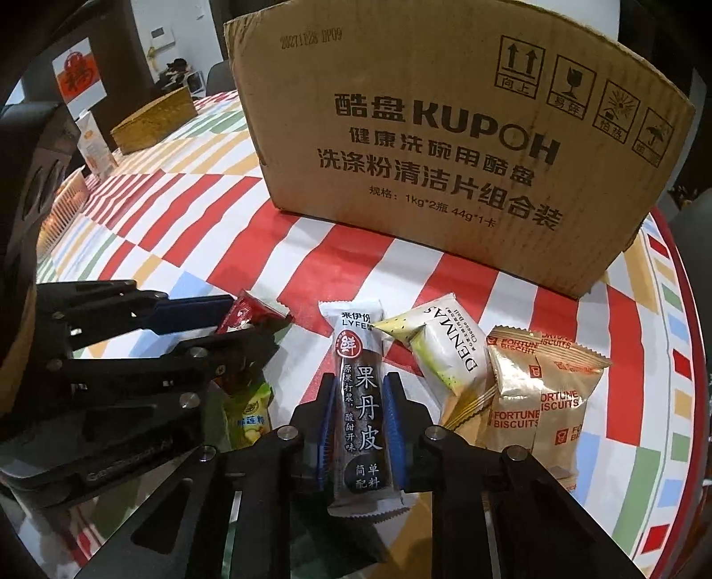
> Can you tell how far the dark fruit-leather bar is from the camera? Write 'missing' for anything that's not in the picture.
Approximately 104 millimeters.
> Point to a satin white-and-green wrapper. Write 'missing' for anything that's not in the picture.
[450, 361]
